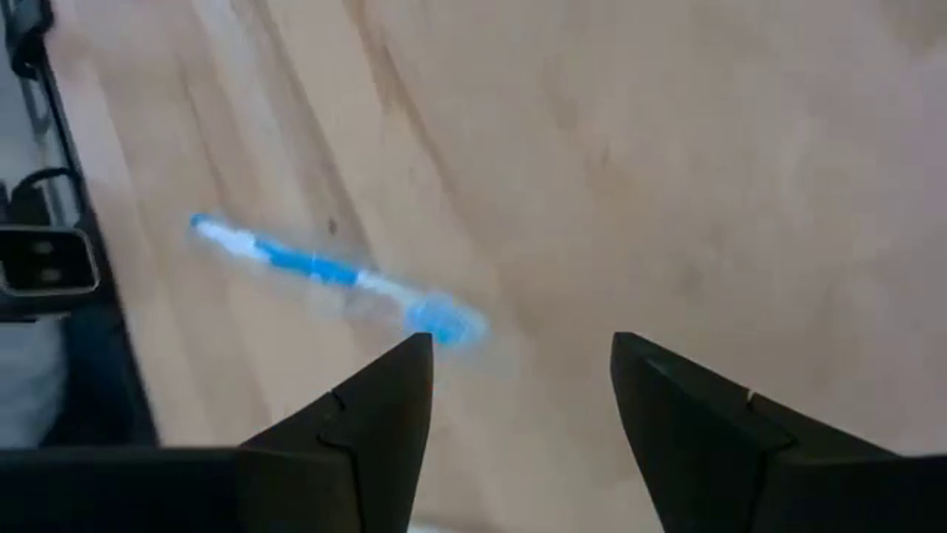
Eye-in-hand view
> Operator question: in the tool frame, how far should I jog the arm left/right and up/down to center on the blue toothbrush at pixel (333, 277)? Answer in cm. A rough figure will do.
left: 8, then down: 3
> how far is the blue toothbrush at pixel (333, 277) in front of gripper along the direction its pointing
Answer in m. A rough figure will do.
0.11
